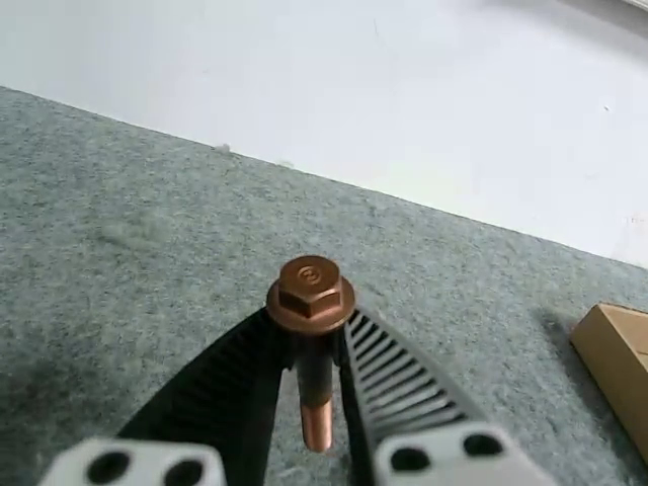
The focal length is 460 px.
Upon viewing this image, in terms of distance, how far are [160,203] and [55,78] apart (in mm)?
172

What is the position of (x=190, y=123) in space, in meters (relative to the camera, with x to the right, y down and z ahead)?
(-0.125, -0.113, 0.433)

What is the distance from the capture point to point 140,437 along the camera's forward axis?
8.2 cm

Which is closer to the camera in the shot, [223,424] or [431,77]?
[223,424]

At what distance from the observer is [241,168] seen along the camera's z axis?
0.428m

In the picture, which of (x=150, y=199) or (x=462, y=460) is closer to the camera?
(x=462, y=460)

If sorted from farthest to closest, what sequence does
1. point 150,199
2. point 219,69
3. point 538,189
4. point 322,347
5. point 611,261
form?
1. point 611,261
2. point 538,189
3. point 219,69
4. point 150,199
5. point 322,347

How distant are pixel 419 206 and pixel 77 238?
33.0 centimetres

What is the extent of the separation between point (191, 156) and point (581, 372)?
37.0cm

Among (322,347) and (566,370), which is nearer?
(322,347)

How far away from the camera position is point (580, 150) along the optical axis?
0.467 metres

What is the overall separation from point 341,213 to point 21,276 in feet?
0.837

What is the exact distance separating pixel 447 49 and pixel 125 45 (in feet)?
0.916

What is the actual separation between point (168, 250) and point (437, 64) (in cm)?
28.5

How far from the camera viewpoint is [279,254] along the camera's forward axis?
13.55 inches

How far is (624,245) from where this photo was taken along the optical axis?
1.770 feet

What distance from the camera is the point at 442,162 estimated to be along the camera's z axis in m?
0.469

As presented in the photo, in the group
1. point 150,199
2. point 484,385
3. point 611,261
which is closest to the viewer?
point 484,385

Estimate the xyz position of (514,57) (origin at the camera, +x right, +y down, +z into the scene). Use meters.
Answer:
(0.172, -0.166, 0.411)

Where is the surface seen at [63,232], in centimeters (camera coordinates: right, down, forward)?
(-16.4, -0.7, 29.0)

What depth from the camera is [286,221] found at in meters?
0.383

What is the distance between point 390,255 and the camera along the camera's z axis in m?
0.394

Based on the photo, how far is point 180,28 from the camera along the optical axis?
38.7 cm
